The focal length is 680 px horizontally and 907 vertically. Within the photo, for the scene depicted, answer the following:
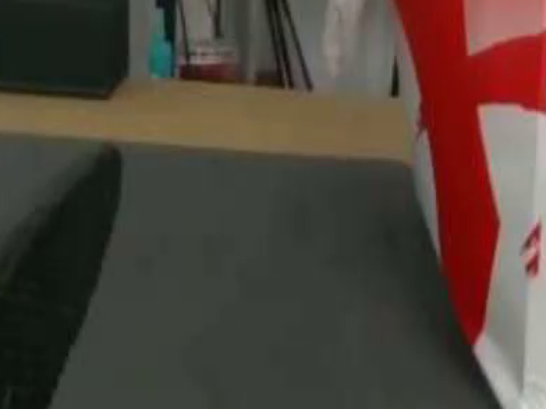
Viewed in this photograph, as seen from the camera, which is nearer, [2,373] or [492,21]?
[2,373]

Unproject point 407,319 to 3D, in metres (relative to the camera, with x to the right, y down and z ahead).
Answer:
(0.088, 0.056, 0.447)

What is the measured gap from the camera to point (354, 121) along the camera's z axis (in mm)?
812

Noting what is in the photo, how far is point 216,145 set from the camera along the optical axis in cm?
70.4

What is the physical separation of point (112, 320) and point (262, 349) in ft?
0.303

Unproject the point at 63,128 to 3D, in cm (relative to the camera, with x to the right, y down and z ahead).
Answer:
(-21.3, -6.0, 72.3)

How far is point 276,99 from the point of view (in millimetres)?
876

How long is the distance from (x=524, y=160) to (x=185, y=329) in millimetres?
213

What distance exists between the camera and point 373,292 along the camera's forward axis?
18.64 inches

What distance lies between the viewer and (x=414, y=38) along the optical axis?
387mm

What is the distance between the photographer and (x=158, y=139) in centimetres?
70.8

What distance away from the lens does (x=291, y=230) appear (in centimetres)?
54.8

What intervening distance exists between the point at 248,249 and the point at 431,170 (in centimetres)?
16.8

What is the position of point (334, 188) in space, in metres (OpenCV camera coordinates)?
(0.058, -0.011, 0.627)

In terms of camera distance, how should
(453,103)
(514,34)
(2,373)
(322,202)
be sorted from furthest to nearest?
(322,202) → (453,103) → (514,34) → (2,373)

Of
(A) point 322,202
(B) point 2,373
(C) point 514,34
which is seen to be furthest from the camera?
(A) point 322,202

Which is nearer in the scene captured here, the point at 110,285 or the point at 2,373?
the point at 2,373

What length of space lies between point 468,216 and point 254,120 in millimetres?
444

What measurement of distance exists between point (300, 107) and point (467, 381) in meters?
0.486

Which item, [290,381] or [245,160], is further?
[245,160]

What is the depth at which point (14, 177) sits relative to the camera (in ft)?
1.991

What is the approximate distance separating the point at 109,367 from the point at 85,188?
0.297m

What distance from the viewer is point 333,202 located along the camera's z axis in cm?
60.2
